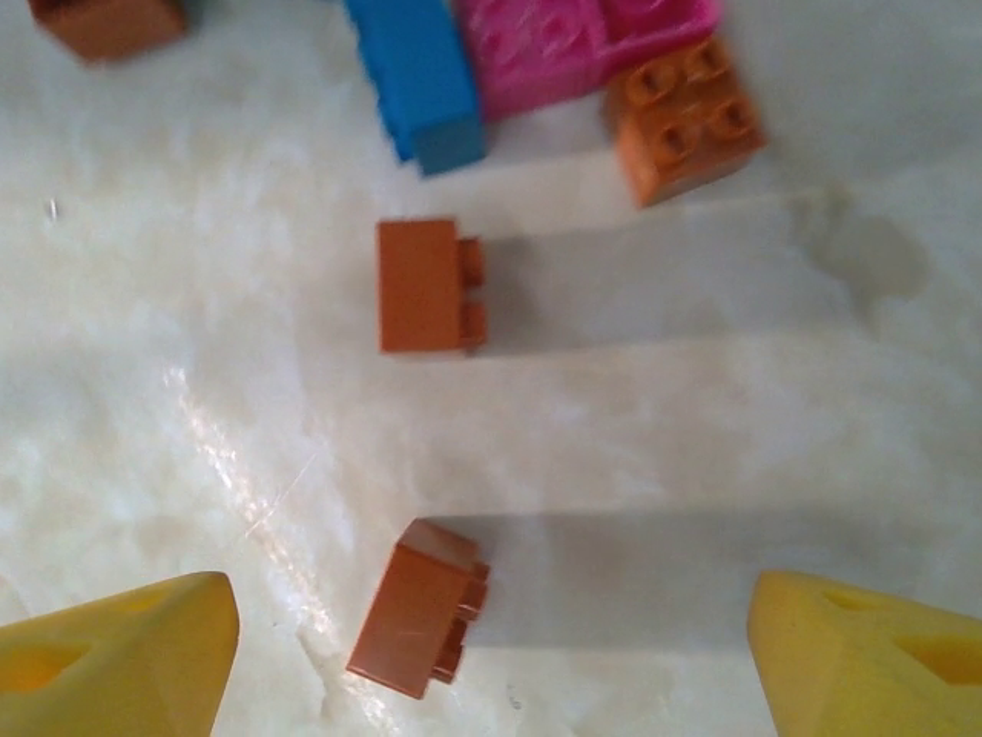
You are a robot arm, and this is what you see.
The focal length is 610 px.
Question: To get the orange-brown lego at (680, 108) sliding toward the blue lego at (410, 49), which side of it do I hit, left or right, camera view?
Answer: right

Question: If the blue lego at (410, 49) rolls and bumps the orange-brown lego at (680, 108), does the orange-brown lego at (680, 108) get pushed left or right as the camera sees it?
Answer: right

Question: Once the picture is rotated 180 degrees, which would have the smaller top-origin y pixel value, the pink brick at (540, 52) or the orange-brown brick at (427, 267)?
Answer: the orange-brown brick

